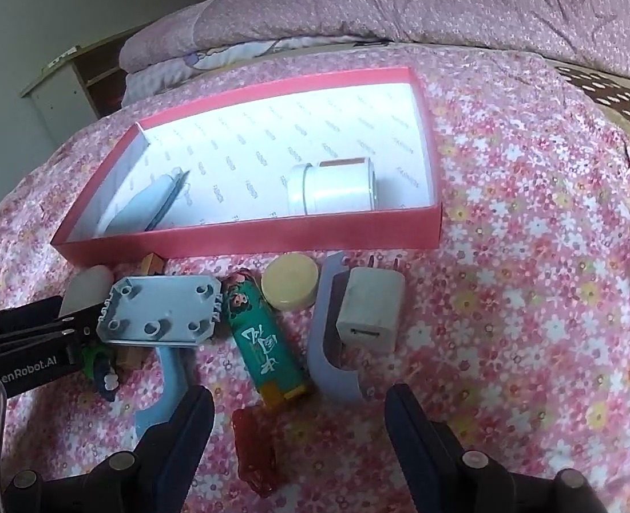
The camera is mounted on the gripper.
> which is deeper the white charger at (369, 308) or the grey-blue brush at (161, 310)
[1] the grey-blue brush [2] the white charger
[1]
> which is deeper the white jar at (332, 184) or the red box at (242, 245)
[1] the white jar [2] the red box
[2]
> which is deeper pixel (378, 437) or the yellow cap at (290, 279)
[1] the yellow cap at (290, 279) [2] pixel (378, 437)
[1]
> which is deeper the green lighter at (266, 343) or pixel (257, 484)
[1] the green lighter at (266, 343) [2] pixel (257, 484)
[1]
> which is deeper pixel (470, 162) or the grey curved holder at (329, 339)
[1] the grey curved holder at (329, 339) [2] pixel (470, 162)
[2]
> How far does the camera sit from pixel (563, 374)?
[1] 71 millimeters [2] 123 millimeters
[2]
